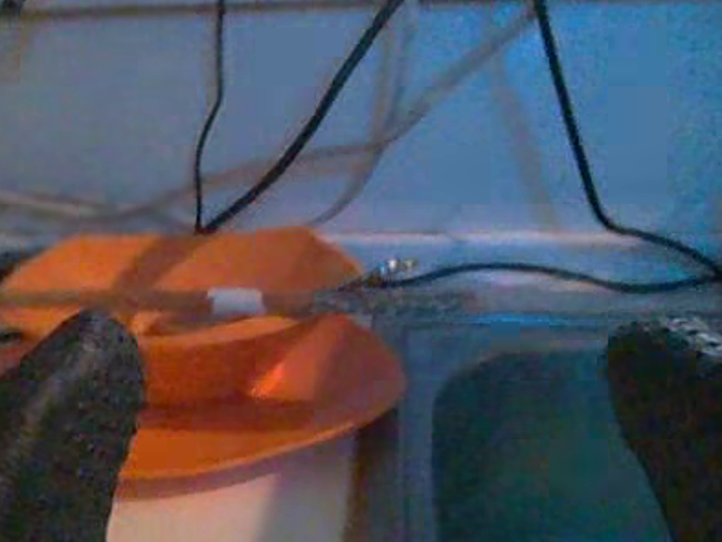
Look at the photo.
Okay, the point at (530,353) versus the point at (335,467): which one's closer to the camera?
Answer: The point at (335,467).
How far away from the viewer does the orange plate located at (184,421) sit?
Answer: 35.2 centimeters.
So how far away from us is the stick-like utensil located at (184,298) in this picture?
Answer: 33.2 centimeters.
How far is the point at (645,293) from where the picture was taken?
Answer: 51.6 centimeters.
